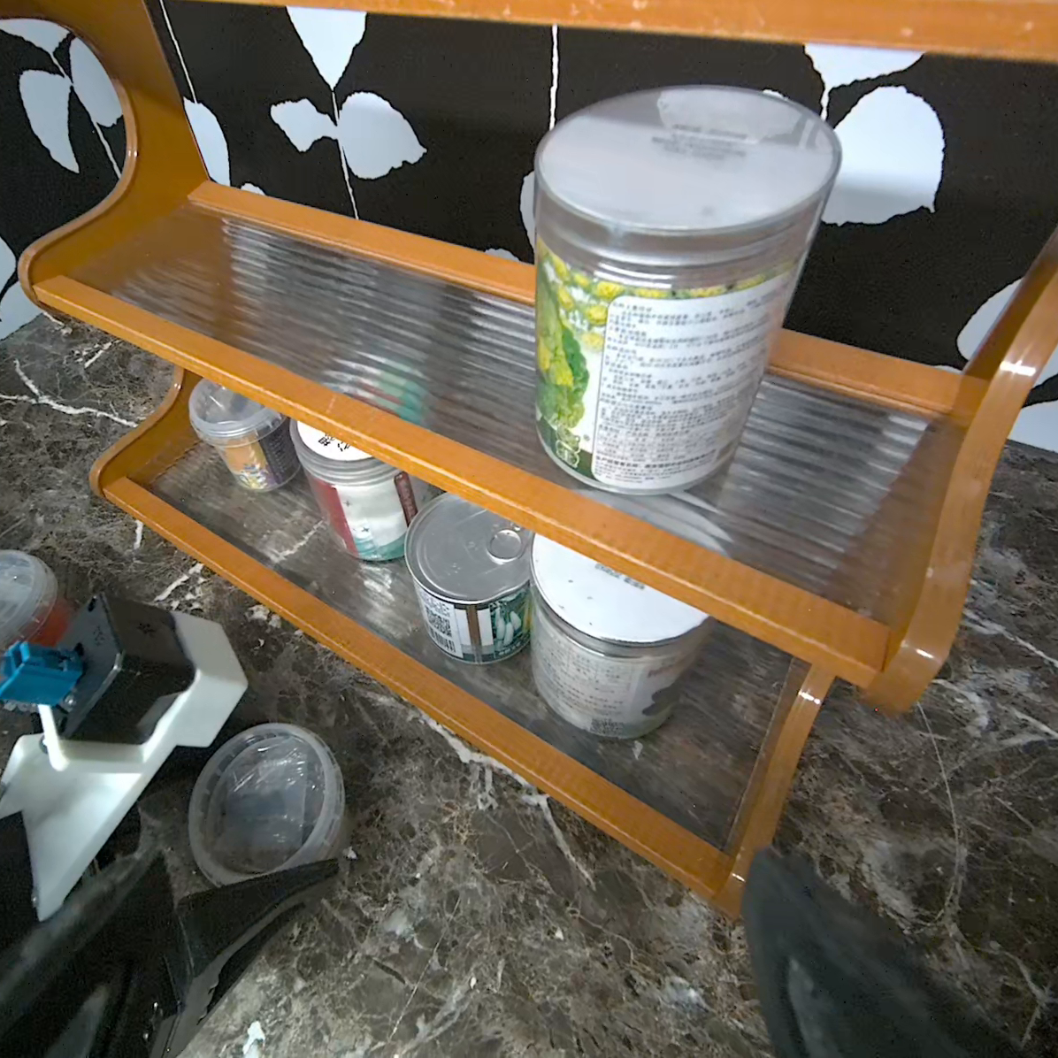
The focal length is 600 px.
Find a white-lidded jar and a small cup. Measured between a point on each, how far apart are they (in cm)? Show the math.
White-lidded jar: at (682, 182), depth ≈ 16.4 cm
Small cup: at (246, 429), depth ≈ 39.8 cm
Offset in the image plane ≈ 20.0 cm
Depth offset = 39.8 − 16.4 = 23.4 cm
Total distance = √(offset in the image plane² + depth offset²) = √(20.0² + 23.4²) = 30.8 cm
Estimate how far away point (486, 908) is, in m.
0.293
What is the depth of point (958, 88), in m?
0.343
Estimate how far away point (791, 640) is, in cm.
18.7
